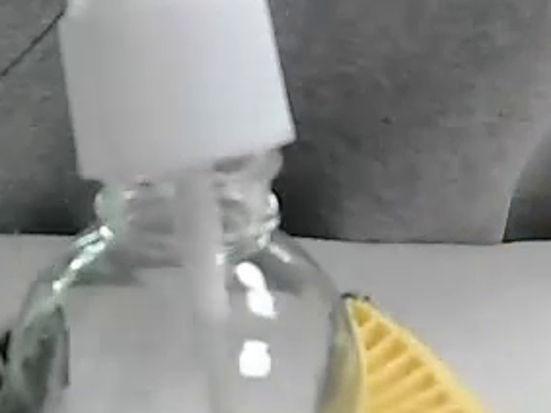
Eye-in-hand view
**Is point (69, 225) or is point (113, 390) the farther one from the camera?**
That's point (69, 225).

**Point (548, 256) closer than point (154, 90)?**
Nope

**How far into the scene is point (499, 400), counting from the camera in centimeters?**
It's about 32.9cm away.

